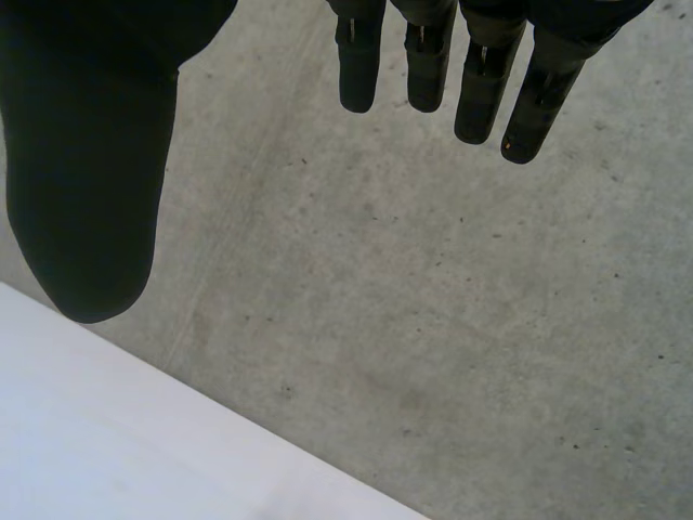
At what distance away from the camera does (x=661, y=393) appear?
0.612m

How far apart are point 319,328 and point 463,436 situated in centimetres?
27.9

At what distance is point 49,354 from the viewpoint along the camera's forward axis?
64.2 cm

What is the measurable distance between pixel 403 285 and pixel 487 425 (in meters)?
0.251

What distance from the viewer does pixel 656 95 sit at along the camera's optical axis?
59.7cm

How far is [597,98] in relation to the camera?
61.0cm

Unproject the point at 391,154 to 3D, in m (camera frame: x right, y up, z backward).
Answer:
(0.076, 0.159, -0.664)

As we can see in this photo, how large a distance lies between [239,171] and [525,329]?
514 millimetres

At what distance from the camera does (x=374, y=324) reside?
67.6 centimetres

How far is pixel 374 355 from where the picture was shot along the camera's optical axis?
677 mm

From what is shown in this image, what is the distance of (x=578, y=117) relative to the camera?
24.21 inches

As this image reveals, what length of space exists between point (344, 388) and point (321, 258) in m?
0.212

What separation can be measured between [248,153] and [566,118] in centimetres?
48.8

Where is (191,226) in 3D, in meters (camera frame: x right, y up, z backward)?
(-0.255, 0.050, -0.718)

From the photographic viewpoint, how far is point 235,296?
0.709 meters

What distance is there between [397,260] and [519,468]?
1.211ft

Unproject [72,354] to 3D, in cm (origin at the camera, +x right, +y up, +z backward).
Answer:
(-42.5, -15.5, -66.4)

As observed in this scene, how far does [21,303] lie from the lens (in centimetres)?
73.2
